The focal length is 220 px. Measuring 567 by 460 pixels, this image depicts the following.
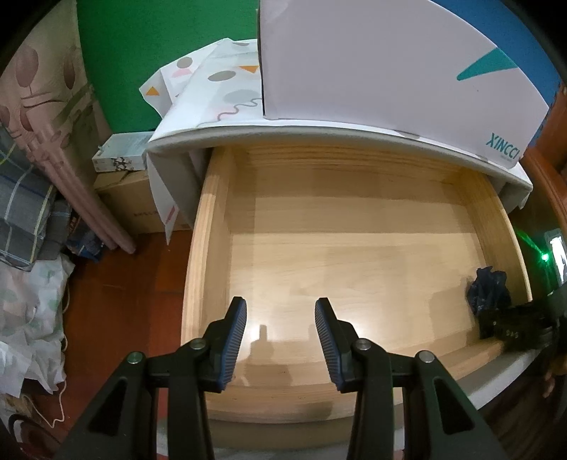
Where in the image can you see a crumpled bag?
[28,318]

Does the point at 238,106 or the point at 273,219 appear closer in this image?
the point at 238,106

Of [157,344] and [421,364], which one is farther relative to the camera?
[157,344]

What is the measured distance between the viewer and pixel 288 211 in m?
0.273

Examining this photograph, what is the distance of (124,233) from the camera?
1.698 feet

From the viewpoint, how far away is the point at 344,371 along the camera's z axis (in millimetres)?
67

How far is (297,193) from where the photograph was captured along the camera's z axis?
28.5cm

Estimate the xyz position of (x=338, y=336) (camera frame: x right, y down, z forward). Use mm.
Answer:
(25, 39, 84)

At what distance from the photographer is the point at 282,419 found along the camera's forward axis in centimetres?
11.4

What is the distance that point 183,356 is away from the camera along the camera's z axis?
69mm

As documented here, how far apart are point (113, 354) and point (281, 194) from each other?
673 mm

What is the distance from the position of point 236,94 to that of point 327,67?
3.77 inches

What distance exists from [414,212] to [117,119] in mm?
770

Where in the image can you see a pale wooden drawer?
(354, 226)

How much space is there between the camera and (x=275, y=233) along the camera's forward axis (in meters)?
0.258

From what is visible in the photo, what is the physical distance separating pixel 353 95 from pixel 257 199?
18.2 centimetres

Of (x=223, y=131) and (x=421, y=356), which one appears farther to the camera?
(x=223, y=131)

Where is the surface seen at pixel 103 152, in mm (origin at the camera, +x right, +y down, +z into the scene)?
(-496, -257, 422)

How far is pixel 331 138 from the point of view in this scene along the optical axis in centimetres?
14.6
